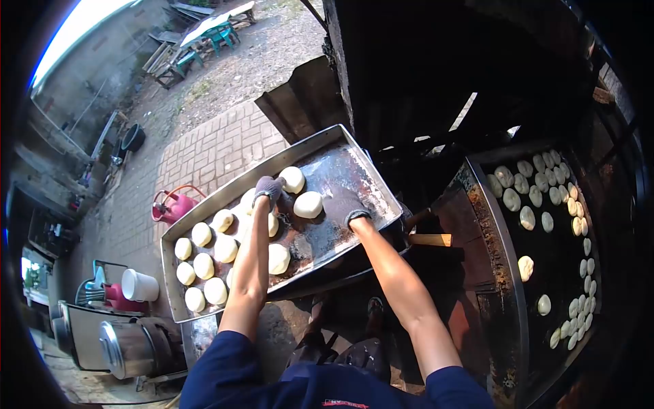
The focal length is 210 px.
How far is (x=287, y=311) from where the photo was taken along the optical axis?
130.9cm

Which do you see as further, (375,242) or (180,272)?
(180,272)

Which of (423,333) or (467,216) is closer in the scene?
(423,333)

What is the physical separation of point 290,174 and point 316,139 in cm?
14.1

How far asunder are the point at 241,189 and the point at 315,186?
25.8 centimetres

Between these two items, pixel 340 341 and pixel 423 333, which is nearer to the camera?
pixel 423 333

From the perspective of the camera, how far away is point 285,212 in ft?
2.061

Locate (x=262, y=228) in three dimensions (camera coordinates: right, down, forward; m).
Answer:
(-0.148, 0.043, 0.452)

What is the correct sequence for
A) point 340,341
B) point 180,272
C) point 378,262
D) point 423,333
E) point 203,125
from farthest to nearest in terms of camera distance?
point 203,125 → point 340,341 → point 180,272 → point 378,262 → point 423,333

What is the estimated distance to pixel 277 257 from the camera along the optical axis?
0.539m

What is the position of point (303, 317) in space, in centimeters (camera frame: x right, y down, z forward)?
(-16.6, 72.7, 126.9)

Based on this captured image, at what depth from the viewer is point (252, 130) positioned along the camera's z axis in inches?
77.72

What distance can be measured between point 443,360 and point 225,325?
339 millimetres

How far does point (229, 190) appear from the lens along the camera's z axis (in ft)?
2.168

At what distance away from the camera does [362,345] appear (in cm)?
62.3

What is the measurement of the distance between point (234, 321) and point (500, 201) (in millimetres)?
919

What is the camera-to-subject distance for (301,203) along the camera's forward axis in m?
0.591

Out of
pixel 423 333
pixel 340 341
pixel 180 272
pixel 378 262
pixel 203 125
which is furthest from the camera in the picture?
pixel 203 125

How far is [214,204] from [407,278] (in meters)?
0.655

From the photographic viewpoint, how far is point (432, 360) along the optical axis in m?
0.223

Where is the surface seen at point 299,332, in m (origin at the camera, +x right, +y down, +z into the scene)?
(-0.198, 0.850, 1.258)

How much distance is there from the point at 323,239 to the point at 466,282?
0.608 meters

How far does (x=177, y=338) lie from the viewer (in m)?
1.147
